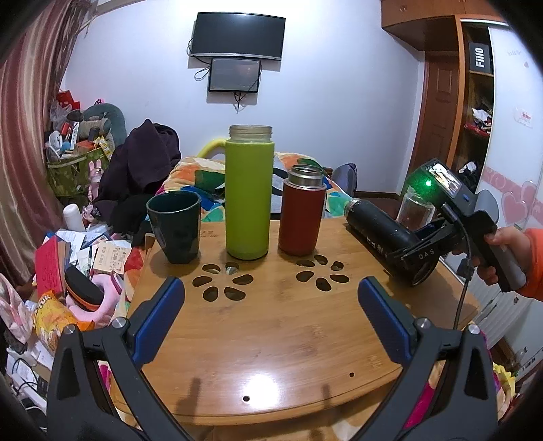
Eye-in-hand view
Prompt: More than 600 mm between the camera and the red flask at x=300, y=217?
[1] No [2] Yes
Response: 1

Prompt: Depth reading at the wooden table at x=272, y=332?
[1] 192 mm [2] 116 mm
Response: 1

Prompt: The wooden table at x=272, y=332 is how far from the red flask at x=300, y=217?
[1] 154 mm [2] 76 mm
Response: 1

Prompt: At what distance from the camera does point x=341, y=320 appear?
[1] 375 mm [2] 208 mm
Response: 2

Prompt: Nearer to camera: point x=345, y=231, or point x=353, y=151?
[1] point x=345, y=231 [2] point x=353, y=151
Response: 1

